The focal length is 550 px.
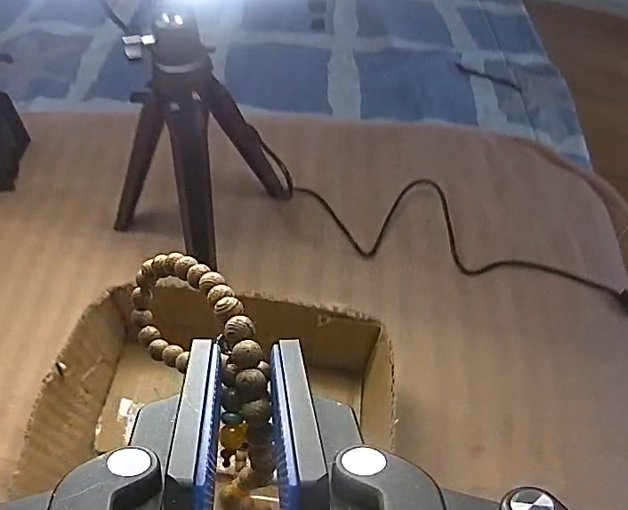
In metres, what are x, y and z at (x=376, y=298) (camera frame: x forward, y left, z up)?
(0.380, -0.044, -0.030)

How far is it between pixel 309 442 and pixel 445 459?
256mm

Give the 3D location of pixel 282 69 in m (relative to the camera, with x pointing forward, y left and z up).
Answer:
(0.561, 0.031, 0.197)

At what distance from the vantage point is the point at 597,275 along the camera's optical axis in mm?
405

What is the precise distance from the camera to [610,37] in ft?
4.28

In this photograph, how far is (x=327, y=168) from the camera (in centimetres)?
45.3

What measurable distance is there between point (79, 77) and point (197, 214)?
34.2 cm

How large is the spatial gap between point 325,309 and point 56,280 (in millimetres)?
209

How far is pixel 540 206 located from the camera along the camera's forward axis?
17.45 inches

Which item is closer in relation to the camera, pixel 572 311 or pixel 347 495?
pixel 347 495

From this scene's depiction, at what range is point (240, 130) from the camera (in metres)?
0.35

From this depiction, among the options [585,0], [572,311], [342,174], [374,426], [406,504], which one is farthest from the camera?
[585,0]

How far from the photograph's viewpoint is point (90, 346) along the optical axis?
29.3 cm

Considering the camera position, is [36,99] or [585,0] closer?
[36,99]

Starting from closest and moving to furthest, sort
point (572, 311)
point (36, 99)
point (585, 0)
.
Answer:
point (572, 311) → point (36, 99) → point (585, 0)

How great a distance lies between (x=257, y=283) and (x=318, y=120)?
7.21 inches

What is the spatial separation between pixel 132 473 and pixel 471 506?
5.3 centimetres

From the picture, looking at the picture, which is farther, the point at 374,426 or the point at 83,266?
the point at 83,266

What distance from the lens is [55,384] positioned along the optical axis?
0.26 metres

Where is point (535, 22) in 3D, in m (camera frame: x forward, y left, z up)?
(1.300, -0.617, 0.607)

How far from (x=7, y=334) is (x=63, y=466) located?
12.7 centimetres

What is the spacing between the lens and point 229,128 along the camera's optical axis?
13.40 inches

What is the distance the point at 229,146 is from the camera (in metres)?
0.47
